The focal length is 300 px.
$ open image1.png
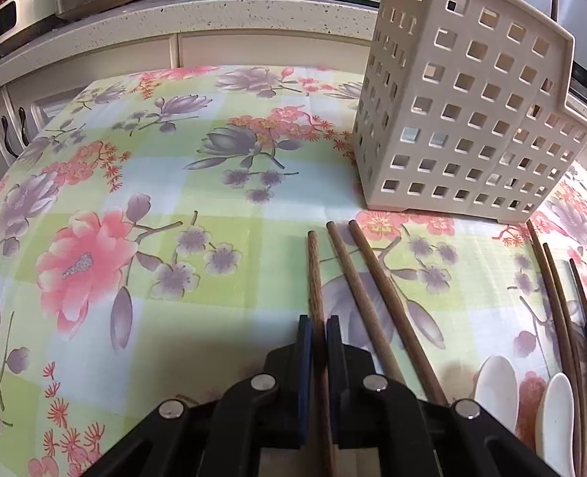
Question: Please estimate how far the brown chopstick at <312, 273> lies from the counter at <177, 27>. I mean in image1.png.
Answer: Around 33.8 cm, point to point.

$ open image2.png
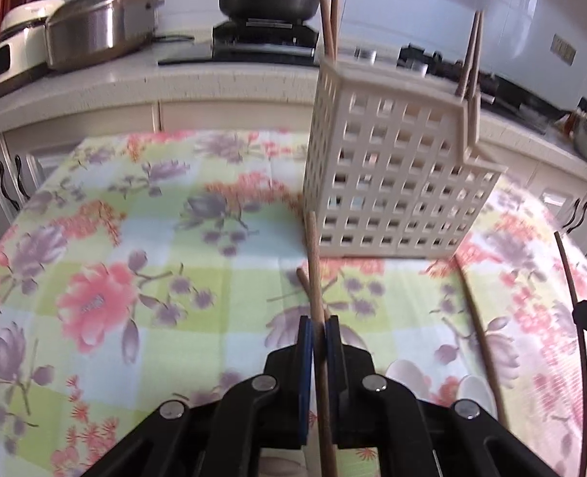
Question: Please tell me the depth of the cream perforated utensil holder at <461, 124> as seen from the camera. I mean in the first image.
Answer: That's 12.7 cm.

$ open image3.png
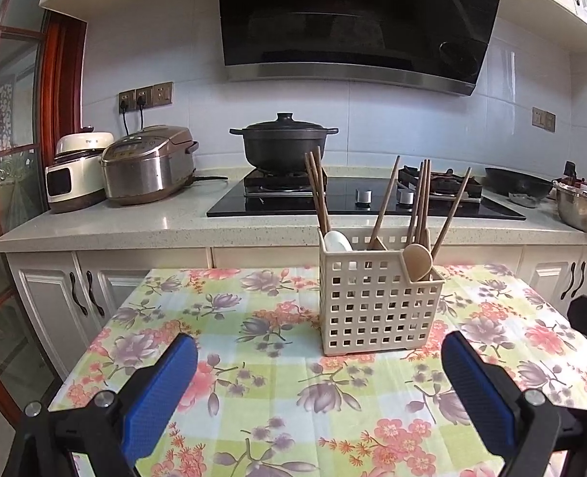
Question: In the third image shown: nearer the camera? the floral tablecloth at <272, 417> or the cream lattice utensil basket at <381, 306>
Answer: It's the floral tablecloth.

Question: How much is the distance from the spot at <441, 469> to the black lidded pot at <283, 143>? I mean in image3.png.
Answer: Looks like 70.8 cm.

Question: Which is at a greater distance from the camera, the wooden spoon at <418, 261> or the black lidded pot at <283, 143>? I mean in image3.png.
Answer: The black lidded pot, by depth.

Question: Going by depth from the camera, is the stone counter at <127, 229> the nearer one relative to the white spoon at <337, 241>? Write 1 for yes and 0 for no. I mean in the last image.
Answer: 0

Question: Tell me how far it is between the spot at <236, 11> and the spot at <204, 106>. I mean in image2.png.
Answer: ~28.5 cm

